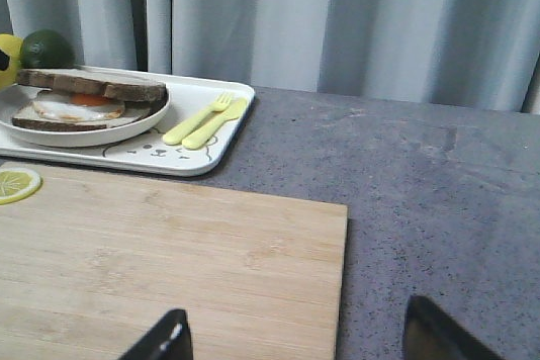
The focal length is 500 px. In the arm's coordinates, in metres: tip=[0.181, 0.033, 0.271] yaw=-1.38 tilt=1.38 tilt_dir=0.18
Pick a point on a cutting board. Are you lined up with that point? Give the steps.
Cutting board: pixel (80, 263)
Spot straight below the gripper: below the image
Offset right in the image ≈ -0.152 m
Offset up in the image ≈ 0.200 m
Image right, in the arm's axes = (cos(yaw), sin(yaw)) = (cos(-1.38), sin(-1.38)) = (0.190, -0.982)
Image up, in the arm's axes = (-sin(yaw), cos(yaw)) = (0.982, 0.190)
Move = offset right · image right + offset up · image up = -0.152 · (0.190, -0.982) + 0.200 · (0.982, 0.190) = (0.168, 0.187) m
Target = tip + move = (0.181, 0.033) + (0.168, 0.187) = (0.349, 0.220) m
Distance to move = √(0.168² + 0.187²) = 0.251 m
Lined up (within 0.02 m)? 0.251 ≥ 0.02, so no
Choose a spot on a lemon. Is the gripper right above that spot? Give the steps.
Lemon: pixel (2, 185)
Spot straight below the gripper: below the image
Offset right in the image ≈ -0.251 m
Offset up in the image ≈ 0.294 m
Image right, in the arm's axes = (cos(yaw), sin(yaw)) = (cos(-1.38), sin(-1.38)) = (0.190, -0.982)
Image up, in the arm's axes = (-sin(yaw), cos(yaw)) = (0.982, 0.190)
Move = offset right · image right + offset up · image up = -0.251 · (0.190, -0.982) + 0.294 · (0.982, 0.190) = (0.241, 0.302) m
Target = tip + move = (0.181, 0.033) + (0.241, 0.302) = (0.422, 0.335) m
Distance to move = √(0.241² + 0.302²) = 0.386 m
Lined up (within 0.02 m)? 0.386 ≥ 0.02, so no
